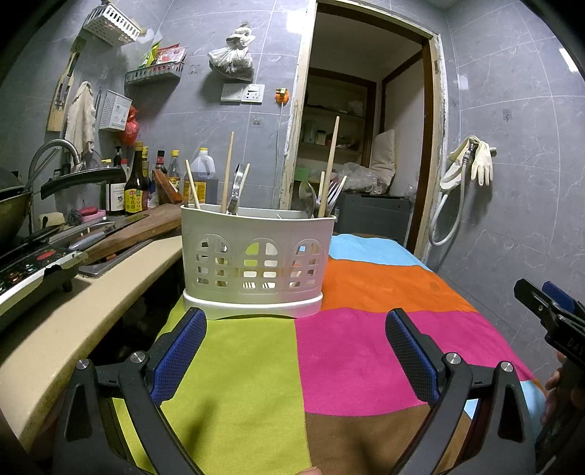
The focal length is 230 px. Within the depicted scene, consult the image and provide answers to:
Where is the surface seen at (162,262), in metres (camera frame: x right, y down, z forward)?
(-0.237, 0.029, 0.356)

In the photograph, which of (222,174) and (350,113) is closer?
(222,174)

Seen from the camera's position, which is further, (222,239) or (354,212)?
(354,212)

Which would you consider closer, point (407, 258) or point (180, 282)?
point (180, 282)

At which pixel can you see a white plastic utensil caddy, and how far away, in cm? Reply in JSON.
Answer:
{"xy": [255, 255], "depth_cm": 23.6}

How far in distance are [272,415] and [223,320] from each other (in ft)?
0.44

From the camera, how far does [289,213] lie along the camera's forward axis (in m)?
0.30

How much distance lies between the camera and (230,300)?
0.810ft

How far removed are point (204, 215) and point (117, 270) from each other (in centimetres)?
22.9

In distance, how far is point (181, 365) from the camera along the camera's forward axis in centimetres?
7.8

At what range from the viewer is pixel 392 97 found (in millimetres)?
1553

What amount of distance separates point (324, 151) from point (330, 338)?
212.1cm

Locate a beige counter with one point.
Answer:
(91, 311)

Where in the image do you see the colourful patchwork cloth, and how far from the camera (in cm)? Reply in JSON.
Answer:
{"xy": [347, 346], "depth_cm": 22.5}

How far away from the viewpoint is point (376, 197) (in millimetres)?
1290

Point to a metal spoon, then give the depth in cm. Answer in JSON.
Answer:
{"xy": [308, 199], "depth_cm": 28.4}

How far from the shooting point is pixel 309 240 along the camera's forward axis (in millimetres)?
254

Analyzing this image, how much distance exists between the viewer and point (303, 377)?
17.7 cm

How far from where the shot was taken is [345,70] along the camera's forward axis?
1.71 metres

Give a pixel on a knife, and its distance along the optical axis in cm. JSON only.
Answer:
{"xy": [121, 230], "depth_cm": 44.6}

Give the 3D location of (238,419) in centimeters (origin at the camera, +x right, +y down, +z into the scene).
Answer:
(-4.0, 12.5, 12.3)

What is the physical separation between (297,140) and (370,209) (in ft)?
2.18

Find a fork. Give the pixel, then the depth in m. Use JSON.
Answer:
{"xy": [335, 192], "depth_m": 0.296}
